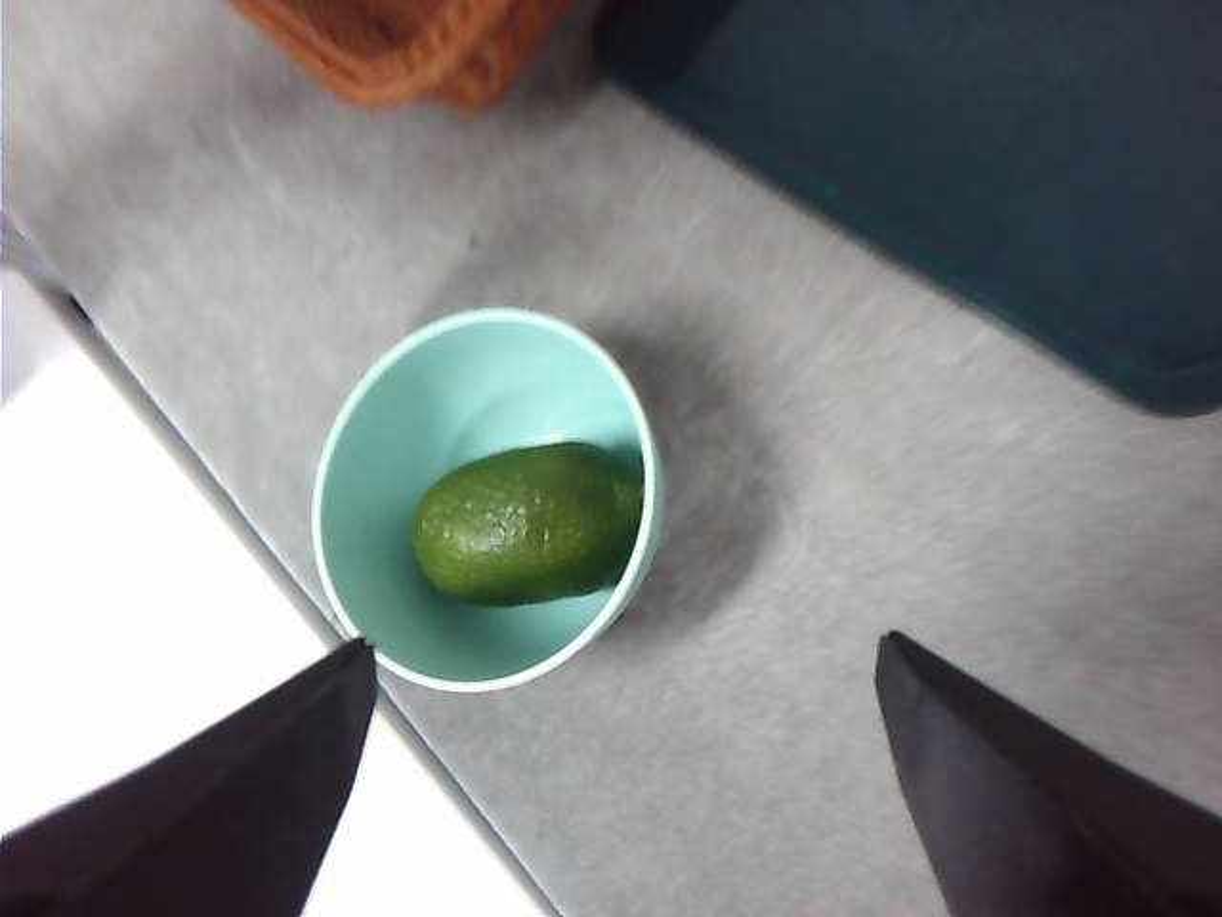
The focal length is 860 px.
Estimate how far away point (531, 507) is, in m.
0.264
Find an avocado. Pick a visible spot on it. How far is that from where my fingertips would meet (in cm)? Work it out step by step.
Where the fingertips would meet: pixel (633, 662), depth ≈ 12.3 cm
Avocado: pixel (526, 524), depth ≈ 26.3 cm
Ahead = object depth - fingertip depth = 26.3 - 12.3 = 14.0 cm
Right of the fingertips ≈ -3.2 cm
Down from the fingertips ≈ -0.9 cm
Straight-line distance = sqrt(ahead^2 + right^2 + down^2) = sqrt(14.0^2 + (-3.2)^2 + (-0.9)^2) = 14.4 cm
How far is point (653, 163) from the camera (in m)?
0.332
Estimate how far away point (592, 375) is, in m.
0.283
